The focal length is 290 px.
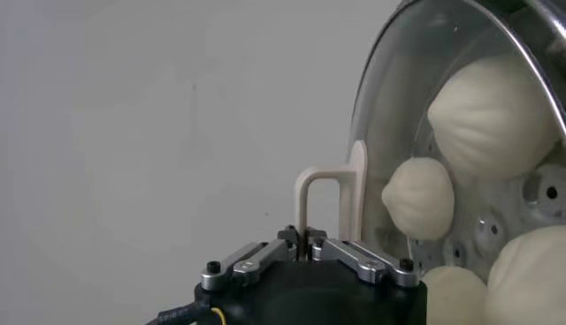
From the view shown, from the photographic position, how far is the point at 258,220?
1.791 ft

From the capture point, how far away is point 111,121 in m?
0.502

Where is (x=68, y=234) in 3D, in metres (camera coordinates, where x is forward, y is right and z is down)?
(0.529, -0.400, 0.127)

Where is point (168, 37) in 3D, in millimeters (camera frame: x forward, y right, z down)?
(488, -199, -216)

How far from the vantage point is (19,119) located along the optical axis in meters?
0.488

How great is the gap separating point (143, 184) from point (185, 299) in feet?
0.780

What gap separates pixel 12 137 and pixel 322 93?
535mm

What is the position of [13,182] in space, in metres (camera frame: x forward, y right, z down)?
(0.502, -0.475, 0.030)

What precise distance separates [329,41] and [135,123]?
0.364 metres

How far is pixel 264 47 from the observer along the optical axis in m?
0.494

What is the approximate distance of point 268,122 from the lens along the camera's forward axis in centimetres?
51.8

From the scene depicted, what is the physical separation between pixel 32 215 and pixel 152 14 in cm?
41.5

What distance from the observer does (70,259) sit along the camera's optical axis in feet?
1.761

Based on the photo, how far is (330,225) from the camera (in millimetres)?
549

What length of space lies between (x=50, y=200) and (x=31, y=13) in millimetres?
312

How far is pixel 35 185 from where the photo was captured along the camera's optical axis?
507mm

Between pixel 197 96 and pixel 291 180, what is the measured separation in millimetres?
222

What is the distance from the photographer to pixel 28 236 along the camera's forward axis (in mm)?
521

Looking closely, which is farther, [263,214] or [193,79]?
[263,214]

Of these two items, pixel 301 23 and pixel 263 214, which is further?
pixel 263 214
